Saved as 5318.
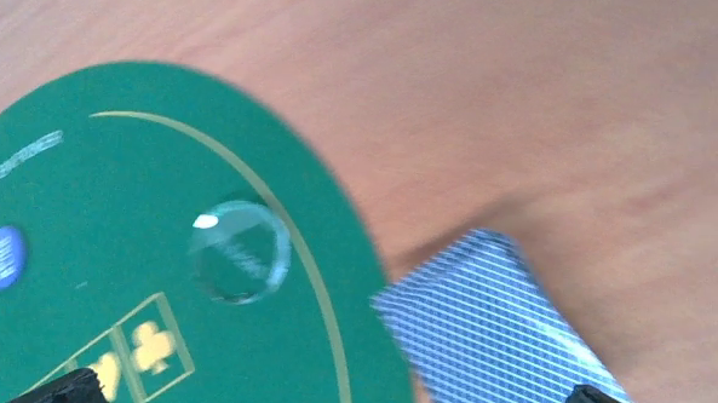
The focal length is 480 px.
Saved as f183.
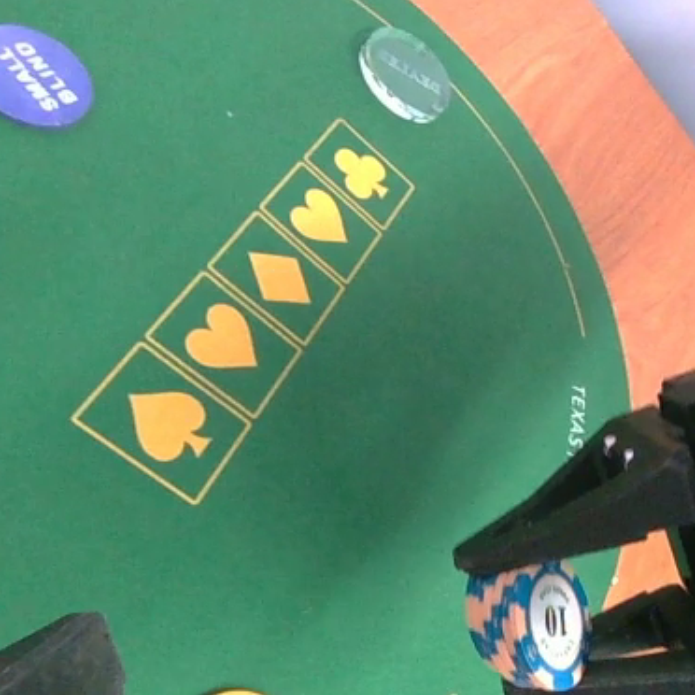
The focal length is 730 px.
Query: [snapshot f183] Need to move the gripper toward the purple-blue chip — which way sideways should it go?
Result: left
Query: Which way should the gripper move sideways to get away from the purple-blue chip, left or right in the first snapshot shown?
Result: right
